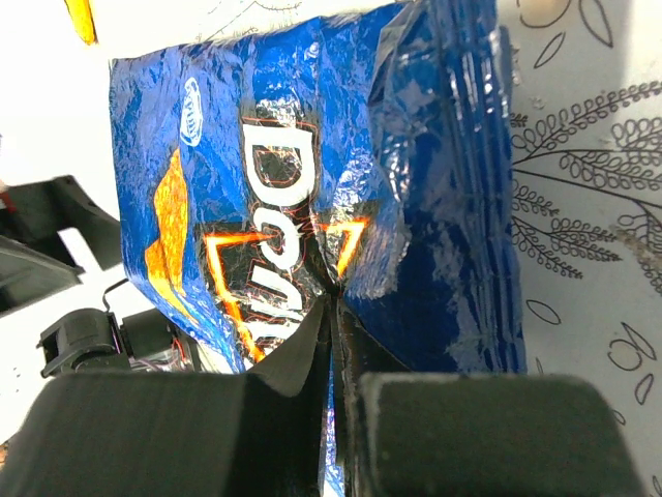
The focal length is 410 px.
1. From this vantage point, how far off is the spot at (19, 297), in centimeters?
30.8 centimeters
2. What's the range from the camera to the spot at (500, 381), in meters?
0.033 meters
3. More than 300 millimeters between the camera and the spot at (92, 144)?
Yes
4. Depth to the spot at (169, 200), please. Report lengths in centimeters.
21.1 centimeters
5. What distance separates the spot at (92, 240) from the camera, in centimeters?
39.9 centimeters
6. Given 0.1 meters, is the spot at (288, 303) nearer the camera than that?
No
